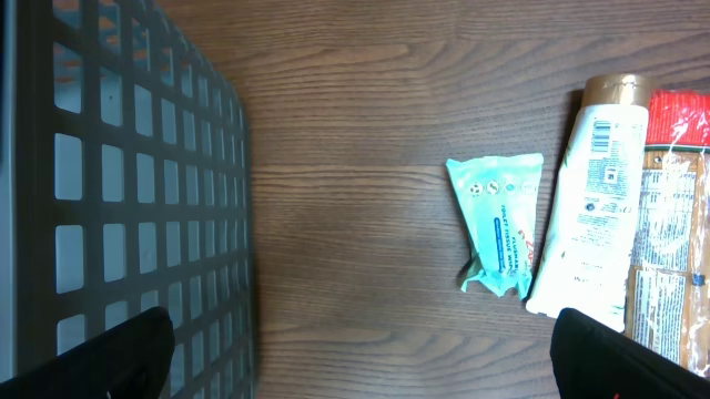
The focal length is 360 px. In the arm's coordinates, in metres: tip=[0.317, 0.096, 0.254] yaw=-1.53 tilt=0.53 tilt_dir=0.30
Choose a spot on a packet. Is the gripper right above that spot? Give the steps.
Packet: pixel (669, 295)
Spot straight below the gripper: (394, 251)
Offset right in the picture ≈ 0.222 m
Offset up in the picture ≈ -0.029 m
Picture right, in the arm's axes = (cos(yaw), sin(yaw)) = (cos(-1.53), sin(-1.53)) = (0.041, -0.999)
Picture up, in the arm's axes = (-sin(yaw), cos(yaw)) = (0.999, 0.041)
Move = offset right × picture right + offset up × picture up = 0.222 × (0.041, -0.999) + (-0.029) × (0.999, 0.041) = (-0.020, -0.223) m
Target = tip + move = (0.317, 0.096) + (-0.020, -0.223) = (0.297, -0.127) m
Length of the move = √((-0.020)² + (-0.223)²) = 0.224 m
Lined up (within 0.02 m)? 0.224 ≥ 0.02, so no
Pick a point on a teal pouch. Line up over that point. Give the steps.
Teal pouch: pixel (494, 181)
Spot straight below the gripper: (394, 251)
Offset right in the picture ≈ 0.088 m
Offset up in the picture ≈ 0.064 m
Picture right, in the arm's axes = (cos(yaw), sin(yaw)) = (cos(-1.53), sin(-1.53)) = (0.041, -0.999)
Picture up, in the arm's axes = (-sin(yaw), cos(yaw)) = (0.999, 0.041)
Move = offset right × picture right + offset up × picture up = 0.088 × (0.041, -0.999) + 0.064 × (0.999, 0.041) = (0.068, -0.085) m
Target = tip + move = (0.317, 0.096) + (0.068, -0.085) = (0.385, 0.011) m
Length of the move = √(0.068² + (-0.085)²) = 0.109 m
Lined up already (within 0.02 m)? 0.109 ≥ 0.02, so no
